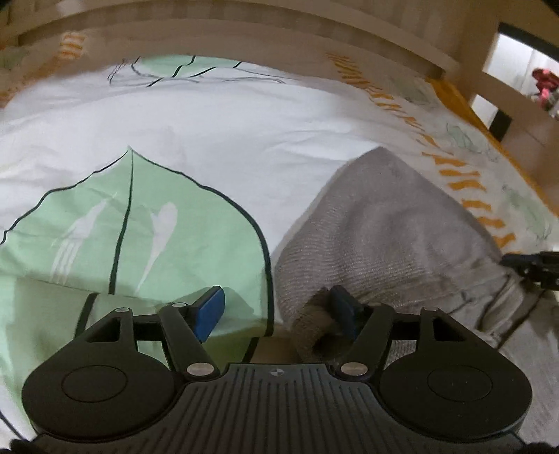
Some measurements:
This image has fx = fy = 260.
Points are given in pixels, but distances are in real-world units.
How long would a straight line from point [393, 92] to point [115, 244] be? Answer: 0.710 m.
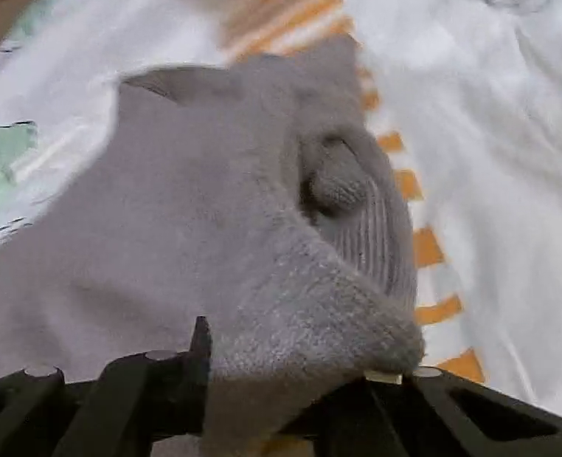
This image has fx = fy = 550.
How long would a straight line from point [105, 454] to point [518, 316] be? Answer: 0.141 m.
